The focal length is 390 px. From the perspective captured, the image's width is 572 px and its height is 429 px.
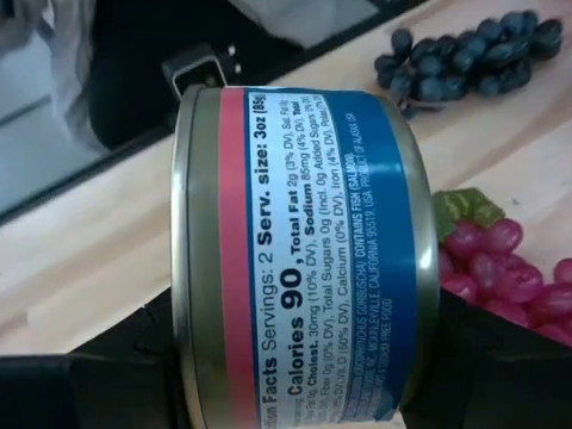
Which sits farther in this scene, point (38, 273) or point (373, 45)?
point (373, 45)

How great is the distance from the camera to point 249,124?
7.1 centimetres

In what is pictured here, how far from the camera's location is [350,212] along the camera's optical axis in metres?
0.064

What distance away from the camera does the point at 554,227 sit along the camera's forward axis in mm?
249

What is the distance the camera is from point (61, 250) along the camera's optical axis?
299 mm

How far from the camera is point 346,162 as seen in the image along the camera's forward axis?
2.69 inches

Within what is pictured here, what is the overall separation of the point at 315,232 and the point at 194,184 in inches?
0.83

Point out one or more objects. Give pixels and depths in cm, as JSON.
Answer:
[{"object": "tin can", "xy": [302, 249], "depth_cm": 6.2}]

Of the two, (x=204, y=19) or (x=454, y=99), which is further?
(x=204, y=19)

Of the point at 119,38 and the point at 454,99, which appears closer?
the point at 454,99

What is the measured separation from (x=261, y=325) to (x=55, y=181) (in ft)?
1.178

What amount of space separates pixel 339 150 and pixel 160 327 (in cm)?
4.4

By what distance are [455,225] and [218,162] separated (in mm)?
177

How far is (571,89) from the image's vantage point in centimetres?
30.5

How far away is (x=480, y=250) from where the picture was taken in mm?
208

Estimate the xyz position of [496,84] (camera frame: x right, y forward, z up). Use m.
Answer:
(0.154, 0.290, 0.096)

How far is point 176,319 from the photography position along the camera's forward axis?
6.1 centimetres

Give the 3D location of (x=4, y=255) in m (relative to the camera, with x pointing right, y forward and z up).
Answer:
(-0.232, 0.305, -0.034)
